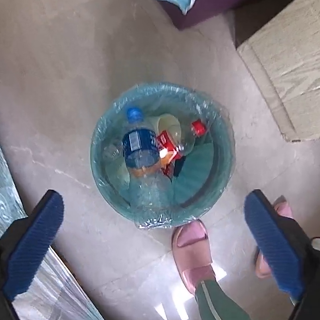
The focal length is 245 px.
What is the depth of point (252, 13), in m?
0.75
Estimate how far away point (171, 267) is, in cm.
63.8
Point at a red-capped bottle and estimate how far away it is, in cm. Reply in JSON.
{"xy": [198, 128], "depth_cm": 45.0}
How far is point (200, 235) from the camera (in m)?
0.63
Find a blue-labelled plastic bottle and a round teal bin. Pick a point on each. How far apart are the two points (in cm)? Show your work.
Blue-labelled plastic bottle: pixel (139, 150), depth ≈ 39.5 cm
Round teal bin: pixel (98, 137), depth ≈ 38.2 cm
Difference across the image ≈ 6.8 cm
Depth difference = 39.5 - 38.2 = 1.3 cm
Total distance = √(difference across the image² + depth difference²) = √(6.8² + 1.3²) = 6.9 cm
